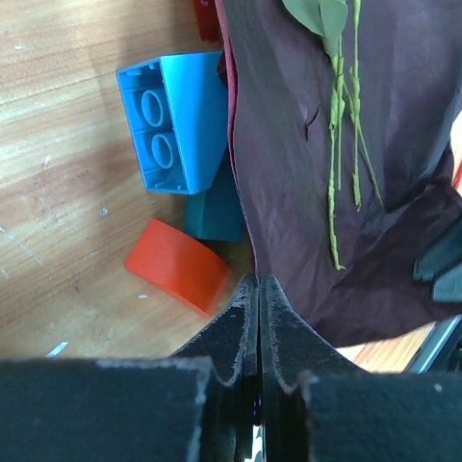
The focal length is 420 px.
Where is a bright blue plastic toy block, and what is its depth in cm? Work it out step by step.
Position in the image: (172, 89)
Edges: (167, 56), (188, 193)
Size in the image = sqrt((188 - 167)^2 + (193 - 56)^2) = 139 px
Actual size: about 4.7 cm
Depth = focal length * actual size / size in the image = 420 * 4.7 / 139 = 14.2 cm
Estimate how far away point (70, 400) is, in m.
0.032
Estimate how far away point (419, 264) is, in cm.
23.5
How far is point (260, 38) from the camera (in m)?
0.188
